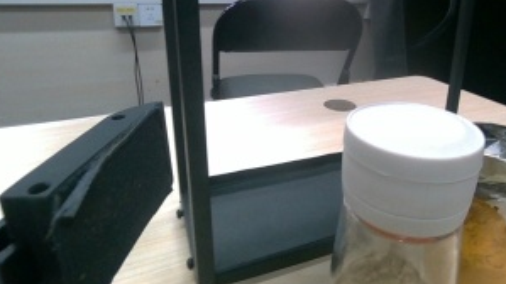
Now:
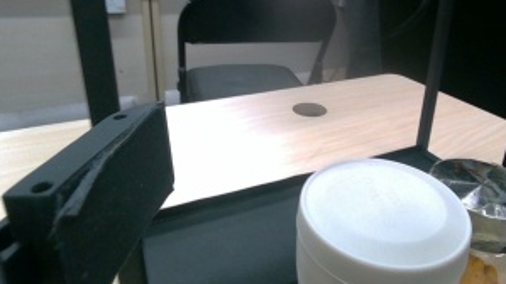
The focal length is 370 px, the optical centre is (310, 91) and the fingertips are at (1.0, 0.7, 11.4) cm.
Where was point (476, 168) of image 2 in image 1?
[495, 129]
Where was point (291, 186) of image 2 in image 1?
[326, 163]
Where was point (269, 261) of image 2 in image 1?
[310, 220]
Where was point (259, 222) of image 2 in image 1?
[299, 190]
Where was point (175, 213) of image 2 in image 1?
[227, 180]
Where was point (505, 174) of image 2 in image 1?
out of view
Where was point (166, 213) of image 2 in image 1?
[221, 180]
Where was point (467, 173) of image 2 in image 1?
[488, 132]
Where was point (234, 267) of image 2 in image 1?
[279, 224]
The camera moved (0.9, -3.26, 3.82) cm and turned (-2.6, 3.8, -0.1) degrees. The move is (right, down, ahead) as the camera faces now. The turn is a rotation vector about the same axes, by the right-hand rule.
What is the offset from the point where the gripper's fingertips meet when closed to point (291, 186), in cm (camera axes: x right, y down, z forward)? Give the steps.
In image 1: (326, 163)
Lens distortion: small
With the camera's turn undone = (326, 163) rotated by (2.6, -3.8, 0.1) degrees = (301, 146)
Shift in y = 146 − 186 = -40 px
Pixels from centre = 146 − 91 = 55 px
Depth = (focal length × move down − pixels from centre × move ahead) / shift = (370 × (-3.26) − 55 × 3.82) / (-40) = (-1206.2 − 210.1) / (-40) = -1416.3 / (-40) = 35.4 cm
Right of the camera = (x − centre x) × depth / focal length = (291 − 310) × 35.4 / 370 = -1.8 cm
Down from the camera = (y − centre y) × depth / focal length = (186 − 91) × 35.4 / 370 = 9.1 cm
Offset = (right, down, depth) − fingertips = (-1.8, 9.1, 35.4) − (1.0, 0.7, 11.4) = (-2.8, 8.4, 24.0) cm
Is that point where the fingertips would close? no
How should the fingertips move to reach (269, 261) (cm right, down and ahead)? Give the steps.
In image 1: (310, 220)
Lens distortion: small
With the camera's turn undone = (310, 220) rotated by (2.6, -3.8, 0.1) degrees = (285, 202)
Shift in y = 202 − 261 = -59 px
Pixels from centre = 202 − 91 = 111 px
Depth = (focal length × move down − pixels from centre × move ahead) / shift = (370 × (-3.26) − 111 × 3.82) / (-59) = (-1206.2 − 424.02) / (-59) = -1630.22 / (-59) = 27.6 cm
Right of the camera = (x − centre x) × depth / focal length = (269 − 310) × 27.6 / 370 = -3.1 cm
Down from the camera = (y − centre y) × depth / focal length = (261 − 91) × 27.6 / 370 = 12.7 cm
Offset = (right, down, depth) − fingertips = (-3.1, 12.7, 27.6) − (1.0, 0.7, 11.4) = (-4.1, 12.0, 16.2) cm
Is that point where the fingertips would close? no
